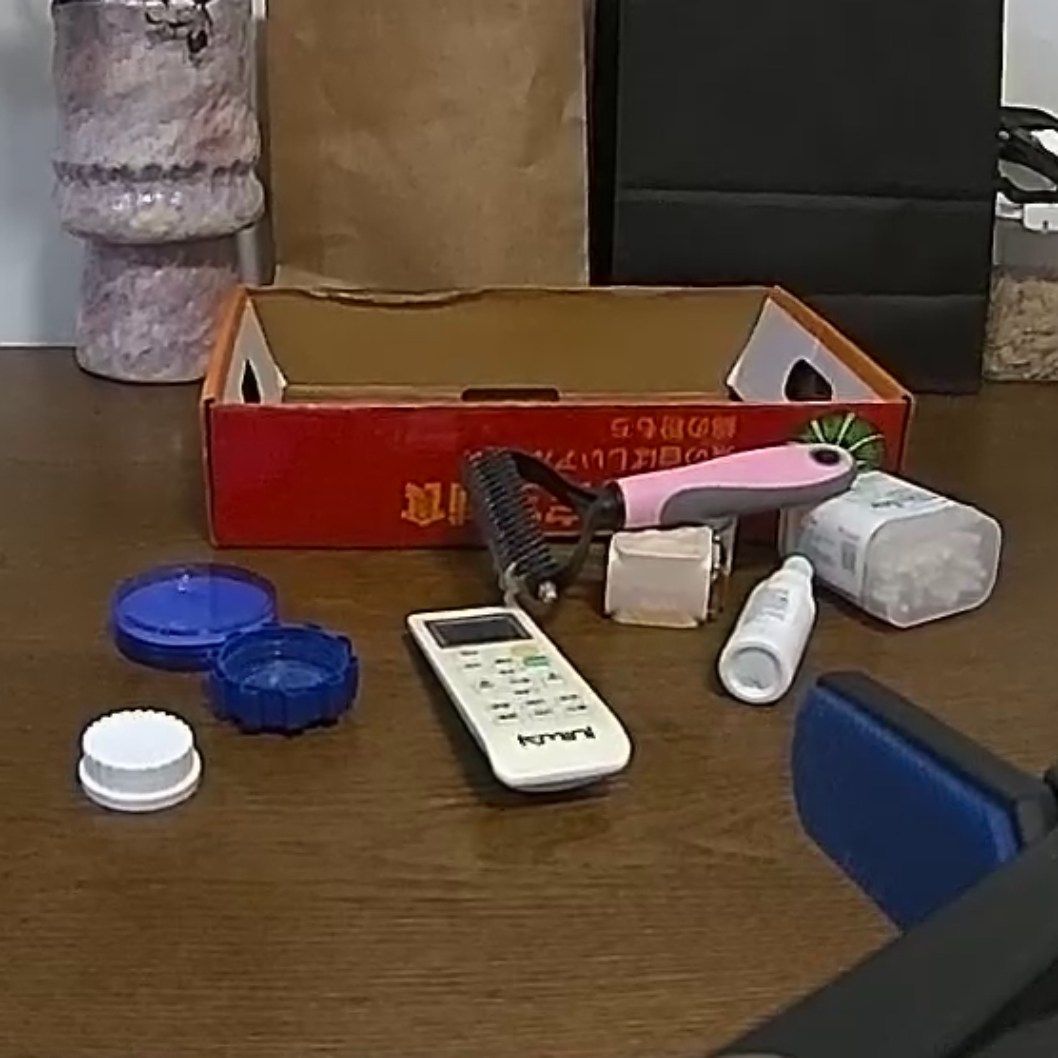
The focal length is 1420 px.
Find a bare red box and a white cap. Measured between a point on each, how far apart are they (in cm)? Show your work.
Bare red box: at (347, 410), depth ~ 62.2 cm
White cap: at (136, 762), depth ~ 44.1 cm
Offset in the image plane ~ 12.5 cm
Depth offset = 62.2 - 44.1 = 18.1 cm
Straight-line distance = sqrt(offset in the image plane**2 + depth offset**2) = sqrt(12.5**2 + 18.1**2) = 22.0 cm
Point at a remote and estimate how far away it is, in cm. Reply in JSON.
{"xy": [547, 735], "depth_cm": 44.4}
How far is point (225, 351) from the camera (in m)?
0.705
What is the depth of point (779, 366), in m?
0.793
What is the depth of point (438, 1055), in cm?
33.3
